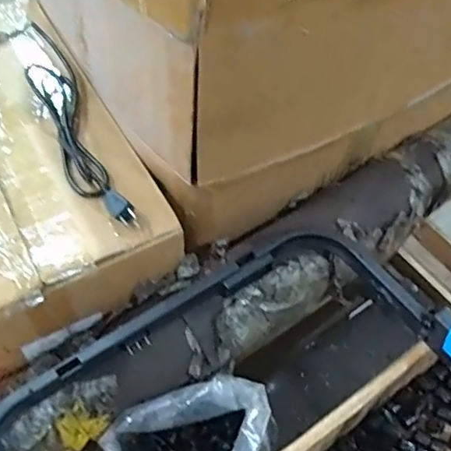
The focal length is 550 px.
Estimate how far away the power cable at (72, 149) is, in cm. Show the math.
Opposite edges: (32, 22), (122, 224)
Actual size ~ 28.3 cm
Apparent size = sqrt((122 - 32)**2 + (224 - 22)**2) = 221 px
Distance = focal length * actual size / apparent size = 550 * 28.3 / 221 = 70.4 cm
